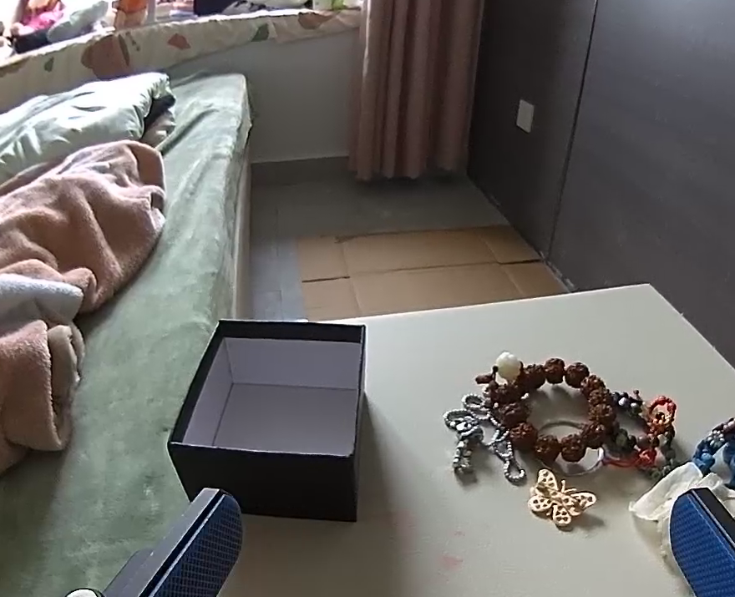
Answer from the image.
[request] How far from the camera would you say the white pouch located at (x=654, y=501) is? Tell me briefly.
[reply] It's 269 mm away.
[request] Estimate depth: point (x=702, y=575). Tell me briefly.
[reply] I'd say 74 mm.
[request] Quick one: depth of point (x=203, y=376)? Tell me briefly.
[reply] Point (x=203, y=376) sits about 308 mm away.
